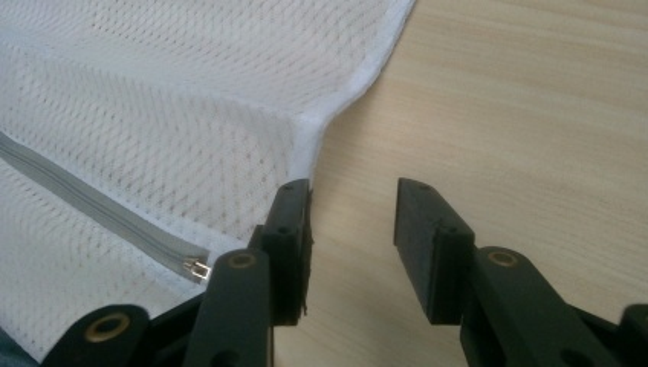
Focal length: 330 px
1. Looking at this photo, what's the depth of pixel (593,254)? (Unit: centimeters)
12.1
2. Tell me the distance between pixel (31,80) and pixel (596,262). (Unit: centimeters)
33.3
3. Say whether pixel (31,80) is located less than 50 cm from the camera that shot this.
yes
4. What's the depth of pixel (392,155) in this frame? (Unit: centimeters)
14.9
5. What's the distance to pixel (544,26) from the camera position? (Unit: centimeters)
14.3
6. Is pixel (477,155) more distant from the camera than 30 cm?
no
